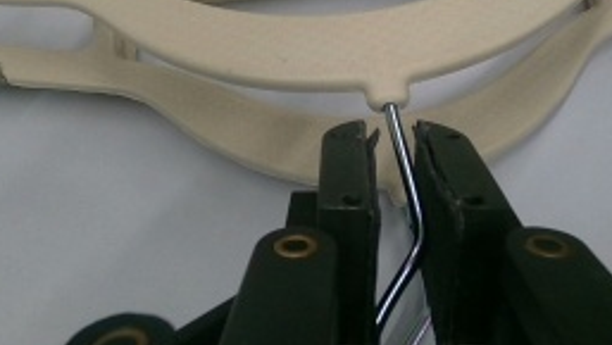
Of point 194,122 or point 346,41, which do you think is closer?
point 346,41

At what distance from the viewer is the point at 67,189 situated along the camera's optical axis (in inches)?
5.57

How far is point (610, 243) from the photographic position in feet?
0.437

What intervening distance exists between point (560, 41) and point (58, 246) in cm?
15.0

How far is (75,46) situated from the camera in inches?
6.10

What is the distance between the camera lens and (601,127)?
0.144 meters

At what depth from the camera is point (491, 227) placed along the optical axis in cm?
7.4

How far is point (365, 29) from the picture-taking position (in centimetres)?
8.6

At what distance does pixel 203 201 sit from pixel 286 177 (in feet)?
0.088

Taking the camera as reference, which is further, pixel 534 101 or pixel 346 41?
pixel 534 101

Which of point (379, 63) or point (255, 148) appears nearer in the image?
point (379, 63)

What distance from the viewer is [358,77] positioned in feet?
0.277

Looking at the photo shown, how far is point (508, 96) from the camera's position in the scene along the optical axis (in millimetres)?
134

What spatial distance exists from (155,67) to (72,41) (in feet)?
0.107

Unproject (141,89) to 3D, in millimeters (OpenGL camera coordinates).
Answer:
(-44, 23, -141)

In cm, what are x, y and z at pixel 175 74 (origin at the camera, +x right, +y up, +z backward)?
(-3.5, 2.7, -14.1)

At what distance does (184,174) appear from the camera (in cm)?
14.2

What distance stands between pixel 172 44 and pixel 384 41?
1.43 inches

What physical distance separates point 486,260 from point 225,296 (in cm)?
7.5

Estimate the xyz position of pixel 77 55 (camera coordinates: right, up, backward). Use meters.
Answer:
(-0.063, 0.033, -0.145)
